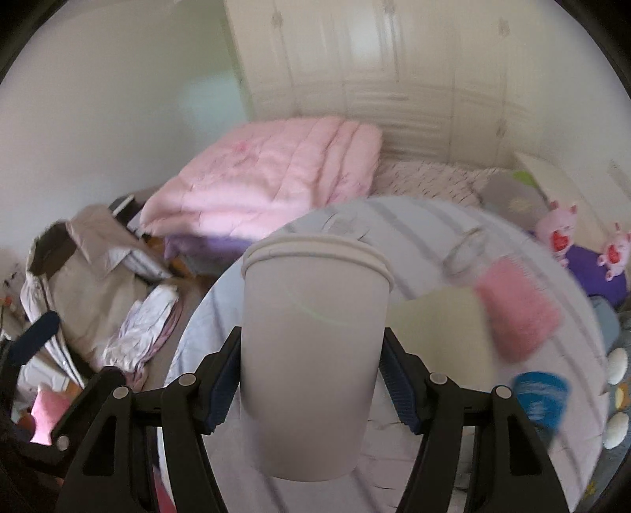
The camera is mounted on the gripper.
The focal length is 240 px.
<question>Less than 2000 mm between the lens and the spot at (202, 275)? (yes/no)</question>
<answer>yes</answer>
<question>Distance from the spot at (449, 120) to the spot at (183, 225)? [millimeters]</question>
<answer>1748 mm</answer>
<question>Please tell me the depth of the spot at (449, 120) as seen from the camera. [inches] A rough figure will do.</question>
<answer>49 in</answer>
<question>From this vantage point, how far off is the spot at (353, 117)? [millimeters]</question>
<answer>1504 mm</answer>
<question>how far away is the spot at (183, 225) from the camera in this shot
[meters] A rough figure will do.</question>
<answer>0.89 m</answer>
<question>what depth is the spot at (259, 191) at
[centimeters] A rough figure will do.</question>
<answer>74 cm</answer>
